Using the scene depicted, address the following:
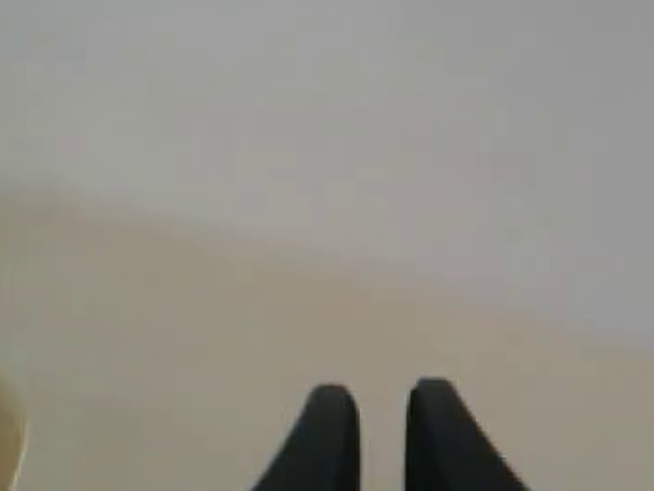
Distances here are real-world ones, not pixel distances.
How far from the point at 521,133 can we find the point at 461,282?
14.6cm

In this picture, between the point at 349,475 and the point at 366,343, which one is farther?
the point at 366,343

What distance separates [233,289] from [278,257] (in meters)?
0.058

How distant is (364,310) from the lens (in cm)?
69.9

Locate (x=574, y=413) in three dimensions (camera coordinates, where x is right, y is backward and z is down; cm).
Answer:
(17.8, -66.1, 12.0)

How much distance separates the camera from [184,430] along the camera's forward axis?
570 mm

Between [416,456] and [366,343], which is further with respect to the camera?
[366,343]

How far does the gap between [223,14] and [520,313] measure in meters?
0.328

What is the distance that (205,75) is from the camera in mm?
668

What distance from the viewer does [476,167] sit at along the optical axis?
0.678 meters

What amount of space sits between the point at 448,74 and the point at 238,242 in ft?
0.705

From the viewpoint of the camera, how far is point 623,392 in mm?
690

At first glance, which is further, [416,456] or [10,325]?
[10,325]

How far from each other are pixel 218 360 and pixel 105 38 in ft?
0.795

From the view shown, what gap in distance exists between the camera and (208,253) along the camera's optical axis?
2.323ft

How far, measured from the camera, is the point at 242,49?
0.649 m

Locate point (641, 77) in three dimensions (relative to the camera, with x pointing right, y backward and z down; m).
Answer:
(0.214, -0.612, -0.114)

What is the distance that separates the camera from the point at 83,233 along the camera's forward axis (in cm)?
69.4

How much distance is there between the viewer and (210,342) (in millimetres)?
634

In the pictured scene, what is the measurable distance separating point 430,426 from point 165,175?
2.119ft

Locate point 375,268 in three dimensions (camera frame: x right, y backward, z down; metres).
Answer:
(0.039, -0.742, 0.019)
